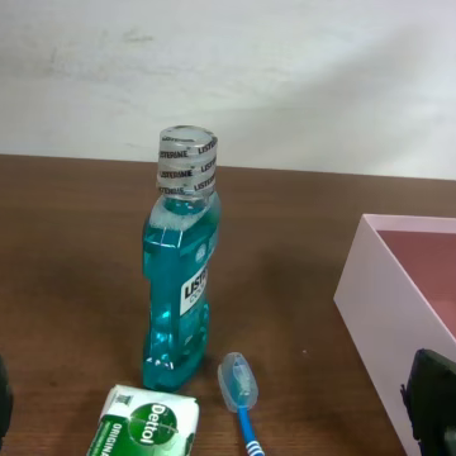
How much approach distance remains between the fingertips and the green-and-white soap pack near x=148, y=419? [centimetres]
8.9 cm
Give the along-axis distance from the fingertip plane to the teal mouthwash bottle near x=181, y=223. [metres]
0.130 m
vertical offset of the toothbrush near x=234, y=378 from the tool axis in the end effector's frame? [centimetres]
down: 13.9 cm
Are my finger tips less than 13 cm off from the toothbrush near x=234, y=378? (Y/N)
N
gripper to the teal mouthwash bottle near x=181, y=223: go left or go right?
left
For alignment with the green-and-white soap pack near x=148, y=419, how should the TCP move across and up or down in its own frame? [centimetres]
left: 3.6 cm, down: 12.6 cm
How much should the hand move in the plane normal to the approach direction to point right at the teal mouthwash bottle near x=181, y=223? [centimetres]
left: 1.6 cm, down: 2.3 cm
